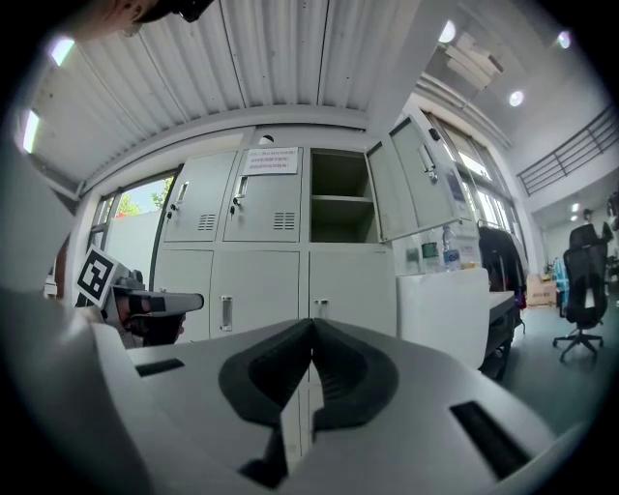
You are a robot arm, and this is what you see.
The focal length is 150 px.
depth at the surface at (409, 231) (metres) ... 0.38
closer to camera (the surface at (365, 117) vs the surface at (319, 282)) ... surface at (319, 282)
depth of the surface at (272, 197) (metres) ... 0.49
